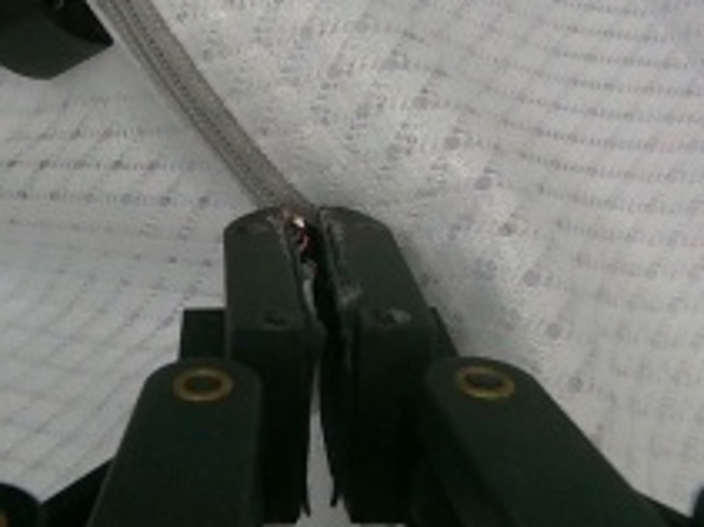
(1) In the actual world, pixel (141,185) is how far from pixel (592,198)? Report lengths in inches. No need to be exact.
Solution: Roughly 3 in.
(2) In the actual world, pixel (448,161) is how far from pixel (415,8)? Report lengths in inches. No need to be exact.
Solution: Roughly 1 in.
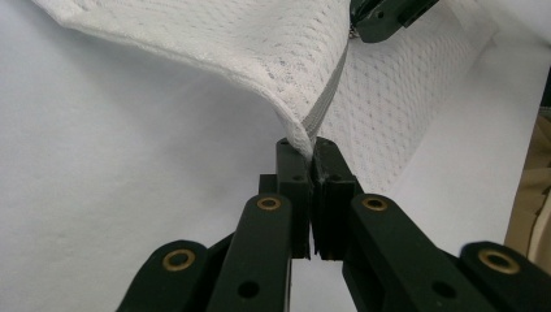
(3) In the actual world, pixel (24,108) is how far from pixel (454,190)? Report lengths in inches. No need to be exact.
Solution: Roughly 9 in.
(4) In the actual world, pixel (256,141) is how far from pixel (89,139)? Report lengths in inches. No need to be exact.
Solution: Roughly 3 in.
